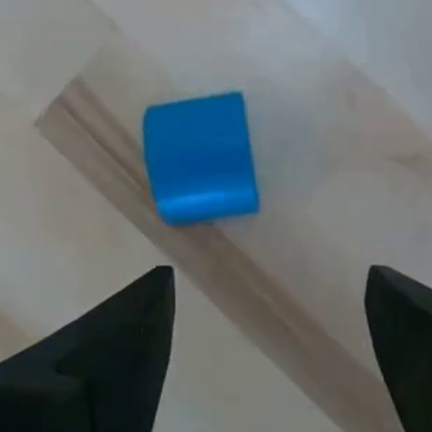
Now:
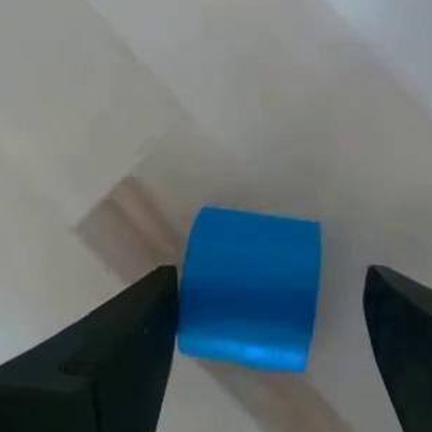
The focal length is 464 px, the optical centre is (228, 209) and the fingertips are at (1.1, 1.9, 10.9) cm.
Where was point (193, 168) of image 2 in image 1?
[125, 69]
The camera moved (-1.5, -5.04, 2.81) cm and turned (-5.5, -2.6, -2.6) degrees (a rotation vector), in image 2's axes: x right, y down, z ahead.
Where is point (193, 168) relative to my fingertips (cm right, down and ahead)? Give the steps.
In image 1: (125, 69)
Lens distortion: small
Without the rotation = (125, 69) rotated by (5.5, 2.6, 2.6) degrees = (151, 16)
Parallax in y = 16 - 168 = -152 px
Pixels from centre = 16 - 209 = -193 px
Depth = (focal length * move down - pixels from centre * move ahead) / parallax = (464 * (-5.04) - (-193) * 2.81) / (-152) = (-2338.56 - (-542.33)) / (-152) = -1796.23 / (-152) = 11.8 cm
Right of the camera = (x - centre x) * depth / focal length = (193 - 228) * 11.8 / 464 = -0.9 cm
Down from the camera = (y - centre y) * depth / focal length = (168 - 209) * 11.8 / 464 = -1.0 cm
From the fingertips = (right, down, depth) - fingertips = (-0.9, -1.0, 11.8) - (1.1, 1.9, 10.9) = (-2.0, -2.9, 0.9) cm
Would closing now pinch that exact spot? no
